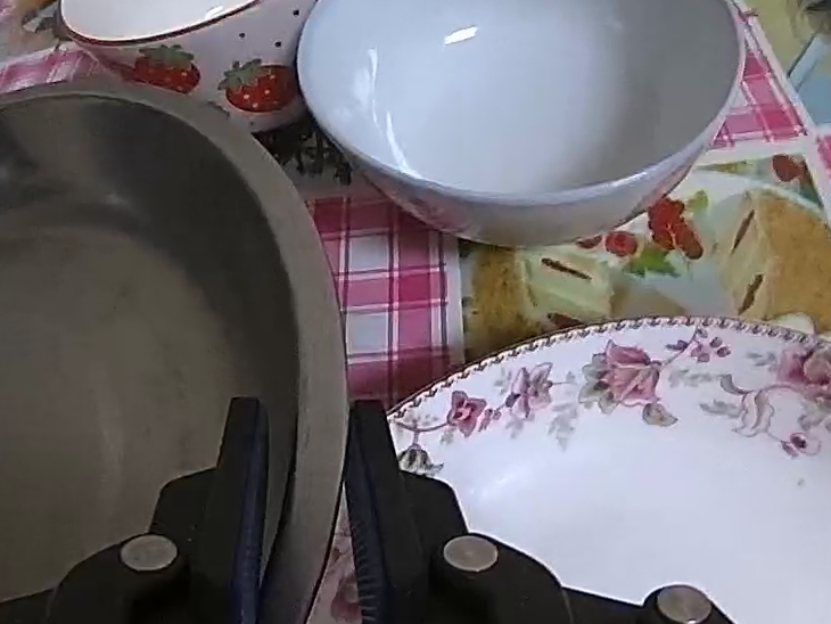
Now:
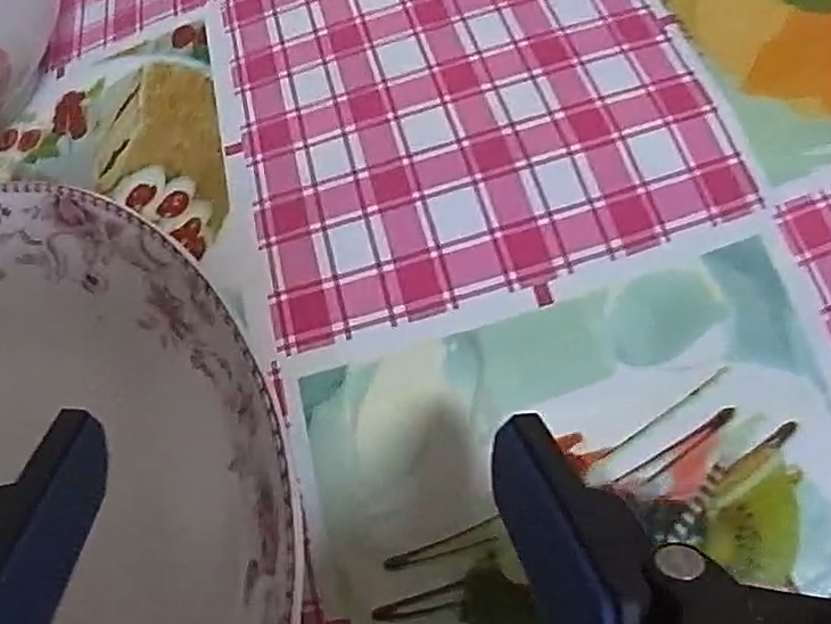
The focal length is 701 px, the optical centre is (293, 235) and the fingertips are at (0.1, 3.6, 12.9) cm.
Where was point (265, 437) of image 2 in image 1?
out of view
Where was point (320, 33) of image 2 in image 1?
out of view
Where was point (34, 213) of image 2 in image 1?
[763, 361]
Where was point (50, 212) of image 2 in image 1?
[787, 364]
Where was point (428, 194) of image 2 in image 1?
out of view
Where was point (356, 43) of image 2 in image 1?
out of view
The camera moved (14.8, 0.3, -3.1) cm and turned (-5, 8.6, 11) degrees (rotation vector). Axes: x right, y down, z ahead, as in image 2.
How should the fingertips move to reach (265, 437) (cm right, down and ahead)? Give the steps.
In image 1: out of view, so can't triangulate
Depth by eye ≈ 12.4 cm
Right of the camera = (x - centre x) × depth / focal length = (265 - 293) × 12.4 / 701 = -0.5 cm
Down from the camera = (y - centre y) × depth / focal length = (437 - 235) × 12.4 / 701 = 3.6 cm
Offset = (right, down, depth) - fingertips = (-0.5, 3.6, 12.4) - (0.1, 3.6, 12.9) = (-0.6, 0.0, -0.5) cm
Between the fingers? yes
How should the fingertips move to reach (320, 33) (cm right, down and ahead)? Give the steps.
In image 1: out of view, so can't triangulate
Depth by eye ≈ 20.1 cm
Right of the camera ≈ 0.8 cm
Down from the camera ≈ -6.0 cm
Offset = (right, down, depth) - fingertips = (0.8, -6.0, 20.1) - (0.1, 3.6, 12.9) = (0.7, -9.6, 7.2) cm
Between the fingers? no
